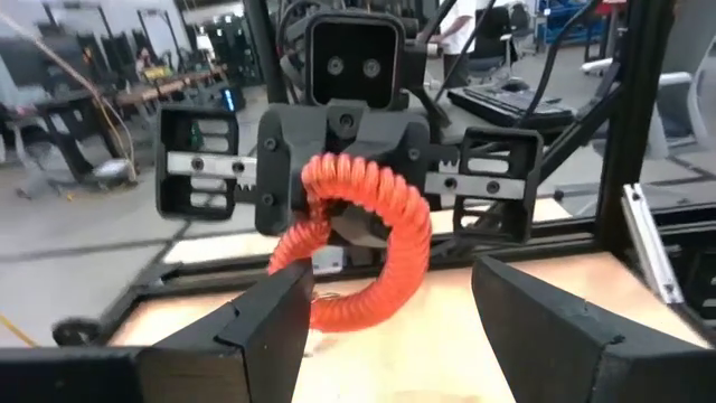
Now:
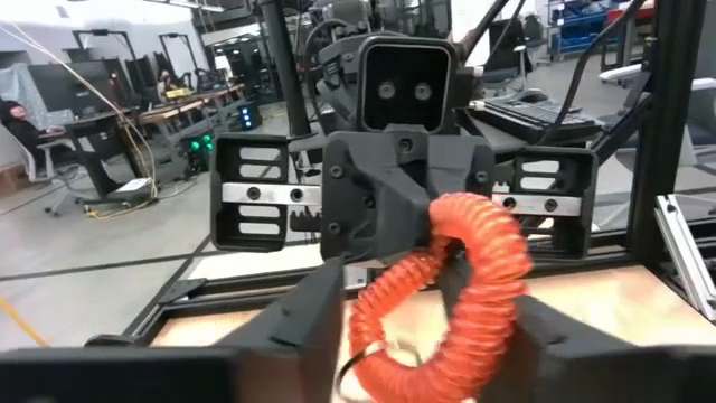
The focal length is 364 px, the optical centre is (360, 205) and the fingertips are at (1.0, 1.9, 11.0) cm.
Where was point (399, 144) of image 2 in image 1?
[341, 120]
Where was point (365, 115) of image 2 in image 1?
[314, 91]
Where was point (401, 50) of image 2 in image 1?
[349, 26]
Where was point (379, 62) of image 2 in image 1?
[327, 37]
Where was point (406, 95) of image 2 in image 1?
[355, 72]
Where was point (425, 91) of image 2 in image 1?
[375, 68]
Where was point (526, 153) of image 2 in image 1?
[472, 134]
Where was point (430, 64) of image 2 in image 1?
[378, 40]
